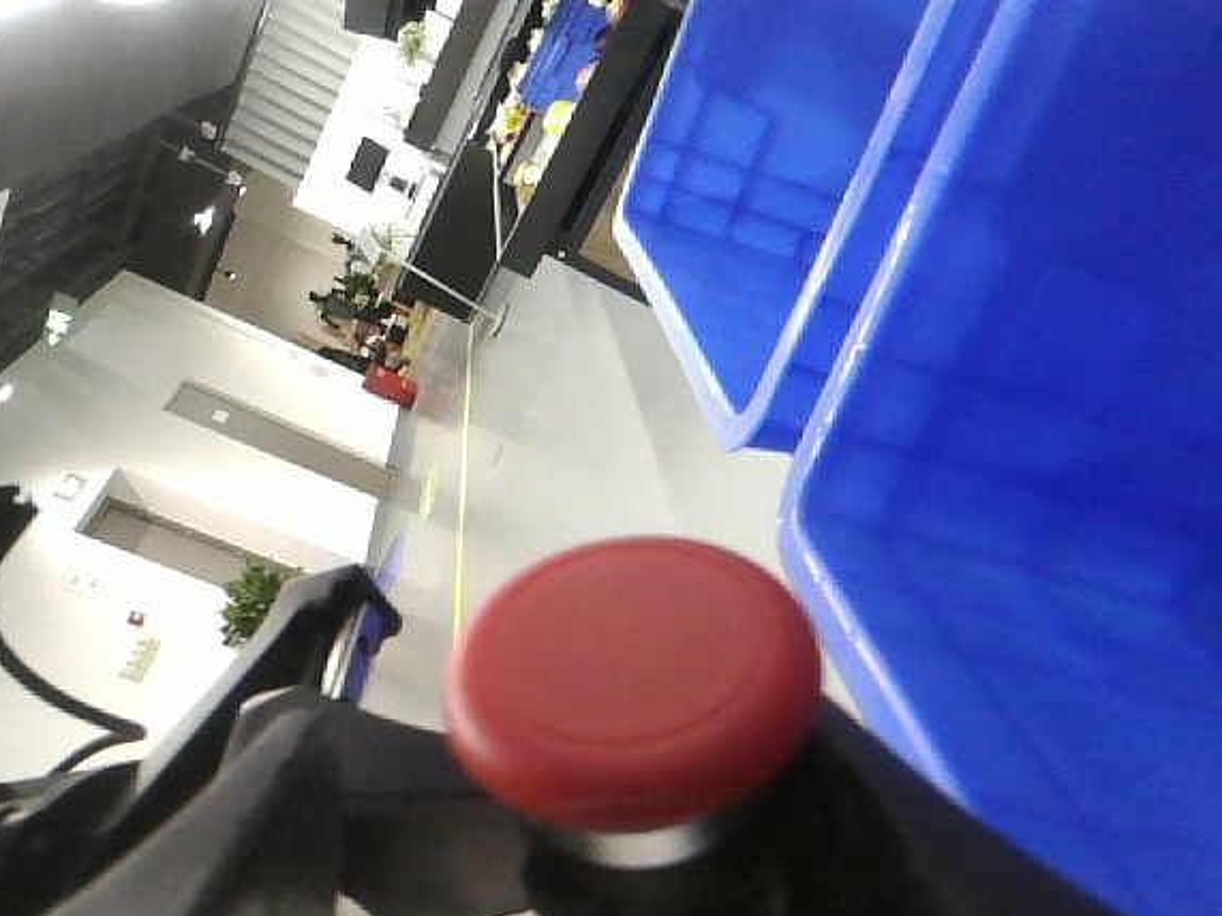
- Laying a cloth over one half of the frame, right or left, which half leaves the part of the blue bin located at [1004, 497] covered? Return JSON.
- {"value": "right"}
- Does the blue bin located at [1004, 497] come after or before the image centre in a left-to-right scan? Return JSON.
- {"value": "after"}
